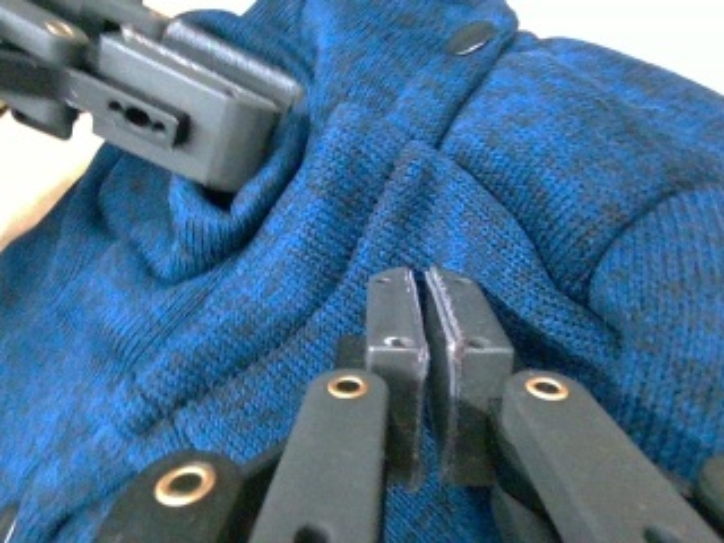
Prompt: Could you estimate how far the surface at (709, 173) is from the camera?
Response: Around 0.092 m

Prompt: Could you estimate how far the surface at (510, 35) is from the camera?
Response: Around 0.130 m

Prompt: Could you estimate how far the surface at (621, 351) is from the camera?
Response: Around 0.085 m

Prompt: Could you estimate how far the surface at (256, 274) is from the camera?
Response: Around 0.115 m

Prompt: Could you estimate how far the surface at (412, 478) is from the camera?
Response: Around 0.078 m

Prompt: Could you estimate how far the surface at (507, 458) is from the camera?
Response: Around 0.068 m

